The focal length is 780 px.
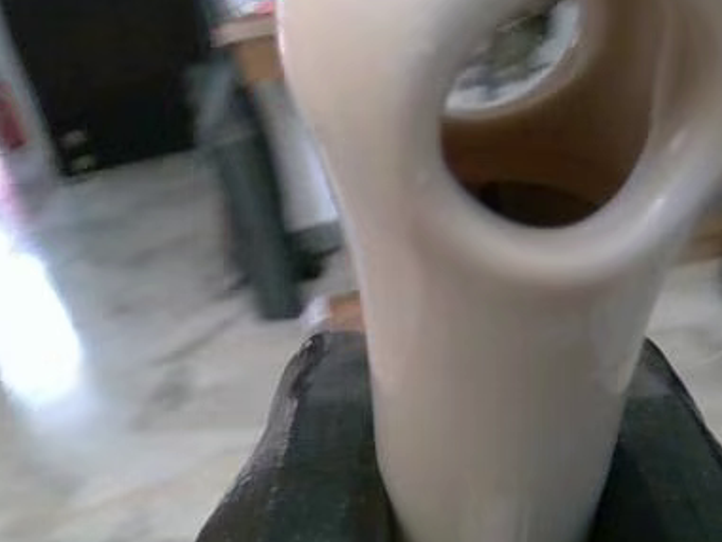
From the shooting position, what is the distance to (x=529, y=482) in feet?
0.196

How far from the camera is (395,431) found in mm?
61

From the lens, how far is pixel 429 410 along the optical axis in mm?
58

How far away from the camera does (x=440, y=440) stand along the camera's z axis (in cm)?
5.9

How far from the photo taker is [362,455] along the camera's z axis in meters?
0.068

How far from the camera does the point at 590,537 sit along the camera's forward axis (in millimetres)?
68

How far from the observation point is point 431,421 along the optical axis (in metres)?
0.058

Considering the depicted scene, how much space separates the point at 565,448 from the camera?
58 mm
